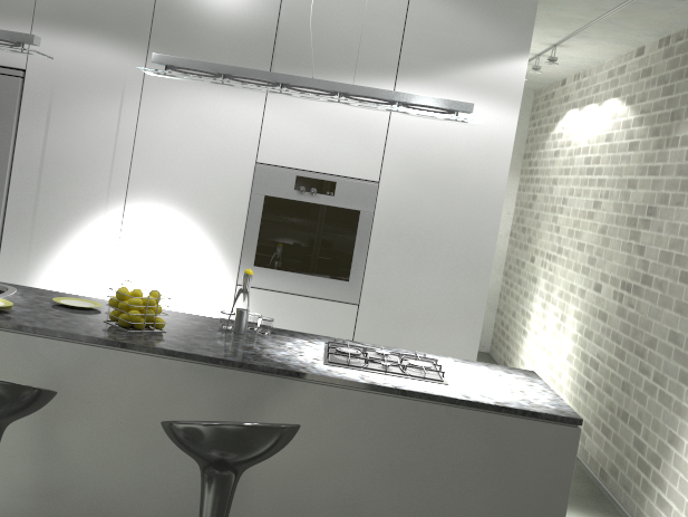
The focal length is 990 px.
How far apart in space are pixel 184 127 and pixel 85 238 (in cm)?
85

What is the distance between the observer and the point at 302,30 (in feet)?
17.9

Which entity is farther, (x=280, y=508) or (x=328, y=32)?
(x=328, y=32)

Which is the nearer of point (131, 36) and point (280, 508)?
point (280, 508)

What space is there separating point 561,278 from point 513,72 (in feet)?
11.3

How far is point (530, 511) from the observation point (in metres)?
3.76

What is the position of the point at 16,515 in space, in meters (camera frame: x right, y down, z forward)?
(-1.25, 0.98, 3.74)

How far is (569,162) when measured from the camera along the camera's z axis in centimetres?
898

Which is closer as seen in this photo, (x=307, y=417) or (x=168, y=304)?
(x=307, y=417)

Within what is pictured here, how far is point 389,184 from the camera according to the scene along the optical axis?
554 cm

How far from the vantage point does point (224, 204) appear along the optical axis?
5.55 m

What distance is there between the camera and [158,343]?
377cm

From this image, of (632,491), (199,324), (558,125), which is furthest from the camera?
(558,125)

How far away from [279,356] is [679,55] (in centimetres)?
386

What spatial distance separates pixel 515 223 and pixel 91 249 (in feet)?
21.1

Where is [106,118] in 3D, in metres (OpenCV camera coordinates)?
(-1.34, -0.79, 5.50)

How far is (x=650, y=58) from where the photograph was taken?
23.1 feet

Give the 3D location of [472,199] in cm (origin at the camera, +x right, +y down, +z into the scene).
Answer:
(71, -33, 555)

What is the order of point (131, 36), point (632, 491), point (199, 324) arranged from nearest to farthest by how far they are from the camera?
point (199, 324), point (131, 36), point (632, 491)

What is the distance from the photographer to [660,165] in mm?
6460

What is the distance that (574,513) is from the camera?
5909 millimetres

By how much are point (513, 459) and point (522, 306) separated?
6384 mm

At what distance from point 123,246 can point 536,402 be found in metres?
2.68
